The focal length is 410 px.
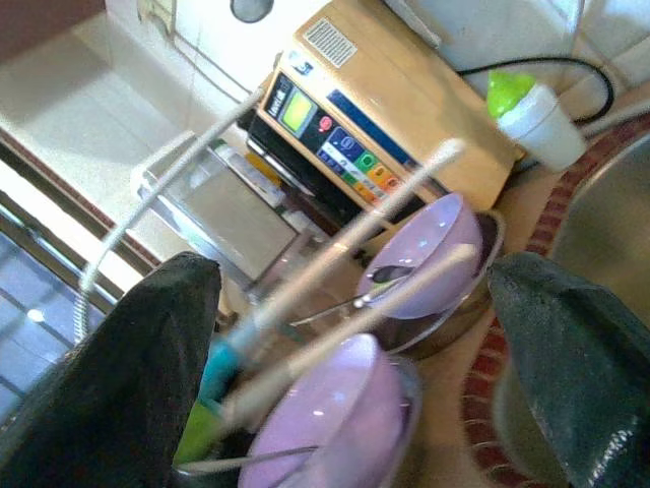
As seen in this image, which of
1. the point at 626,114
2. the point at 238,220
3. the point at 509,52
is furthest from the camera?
the point at 238,220

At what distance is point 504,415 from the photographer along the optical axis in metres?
0.262

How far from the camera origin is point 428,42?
0.480m

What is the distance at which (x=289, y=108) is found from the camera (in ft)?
1.523

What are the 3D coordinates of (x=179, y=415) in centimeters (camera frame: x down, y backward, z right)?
(3.2, -7.5, -2.7)

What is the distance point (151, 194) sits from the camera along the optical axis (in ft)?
1.521

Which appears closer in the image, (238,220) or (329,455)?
(329,455)

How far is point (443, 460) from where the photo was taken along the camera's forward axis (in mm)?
251

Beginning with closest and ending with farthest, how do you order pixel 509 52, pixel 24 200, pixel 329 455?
1. pixel 329 455
2. pixel 509 52
3. pixel 24 200

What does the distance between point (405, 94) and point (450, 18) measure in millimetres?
120

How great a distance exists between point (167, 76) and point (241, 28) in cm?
28.7

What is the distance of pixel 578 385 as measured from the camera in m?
0.067

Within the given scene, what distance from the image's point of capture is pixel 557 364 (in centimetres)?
7.3

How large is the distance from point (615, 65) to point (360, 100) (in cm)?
25.3

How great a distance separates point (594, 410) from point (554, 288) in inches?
0.83

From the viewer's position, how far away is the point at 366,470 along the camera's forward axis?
0.251 metres

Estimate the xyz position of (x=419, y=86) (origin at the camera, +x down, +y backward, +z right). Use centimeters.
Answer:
(-16.2, -43.2, 10.1)

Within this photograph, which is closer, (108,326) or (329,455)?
(108,326)

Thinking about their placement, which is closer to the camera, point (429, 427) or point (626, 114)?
point (429, 427)

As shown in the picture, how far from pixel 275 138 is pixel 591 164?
0.353 m

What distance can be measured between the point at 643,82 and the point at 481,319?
289 mm

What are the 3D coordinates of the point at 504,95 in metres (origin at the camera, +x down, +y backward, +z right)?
(-0.136, -0.380, 0.168)

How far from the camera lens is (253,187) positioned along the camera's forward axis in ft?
1.796
